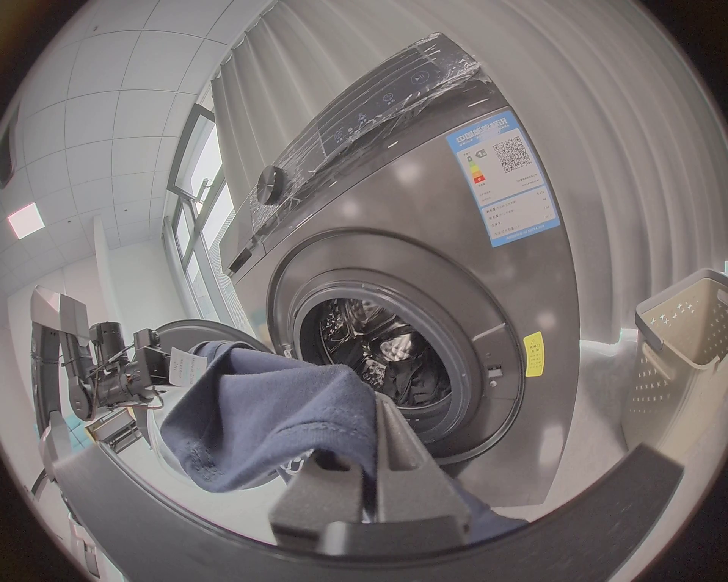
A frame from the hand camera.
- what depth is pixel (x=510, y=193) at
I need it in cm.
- approx. 13.2cm
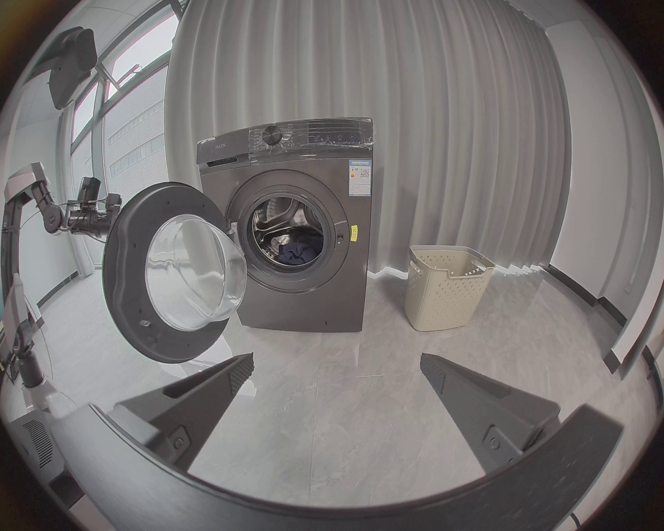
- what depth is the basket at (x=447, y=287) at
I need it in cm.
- approx. 65.2cm
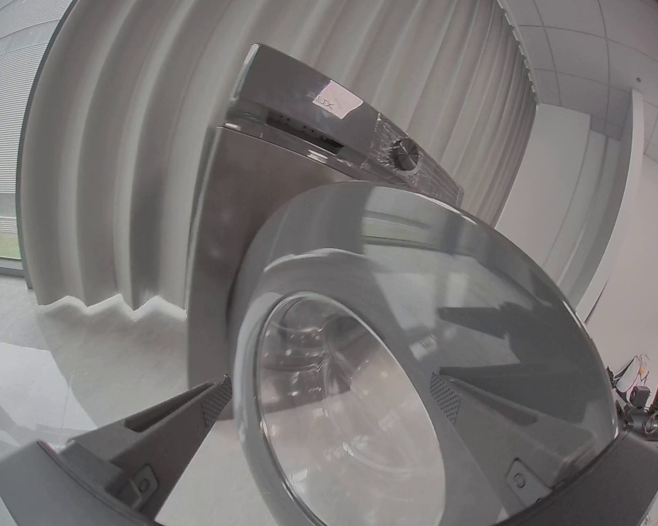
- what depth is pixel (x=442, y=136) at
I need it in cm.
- approx. 107.6cm
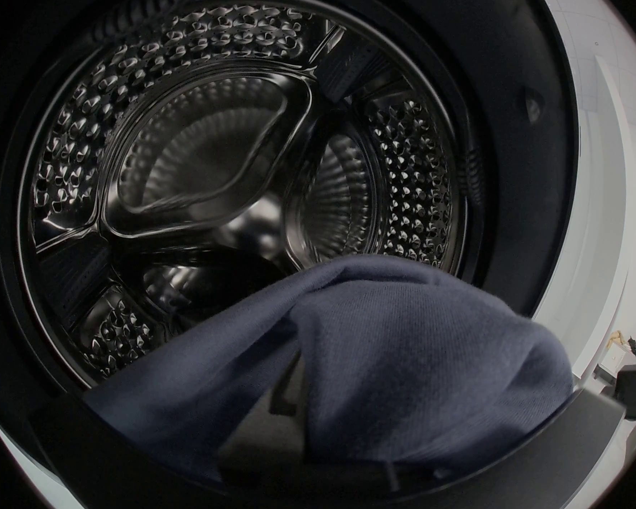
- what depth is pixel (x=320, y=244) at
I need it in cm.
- approx. 32.4cm
